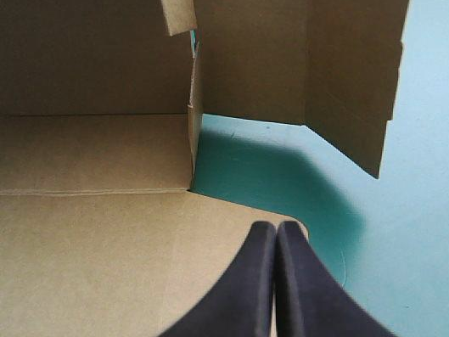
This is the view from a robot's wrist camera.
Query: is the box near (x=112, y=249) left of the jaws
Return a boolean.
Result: true
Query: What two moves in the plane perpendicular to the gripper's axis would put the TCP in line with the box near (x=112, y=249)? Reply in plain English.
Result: Move the gripper 11.5 centimeters to the left and 10.8 centimeters down.
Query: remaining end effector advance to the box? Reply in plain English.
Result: 15.3 centimeters.
